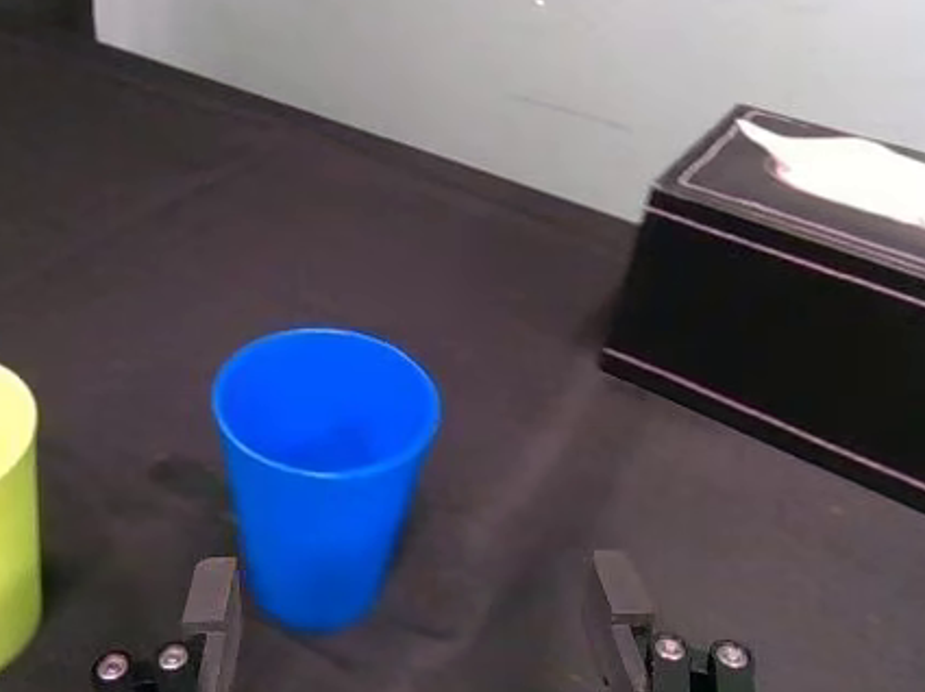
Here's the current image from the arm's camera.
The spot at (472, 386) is 0 cm above the work surface.
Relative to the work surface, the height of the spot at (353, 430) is 5 cm.
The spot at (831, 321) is 7 cm above the work surface.
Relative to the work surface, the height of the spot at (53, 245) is 0 cm.
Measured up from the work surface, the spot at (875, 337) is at 7 cm.
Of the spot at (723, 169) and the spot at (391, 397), the spot at (723, 169) is higher.
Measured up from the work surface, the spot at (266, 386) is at 7 cm.
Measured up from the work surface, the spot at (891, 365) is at 6 cm.
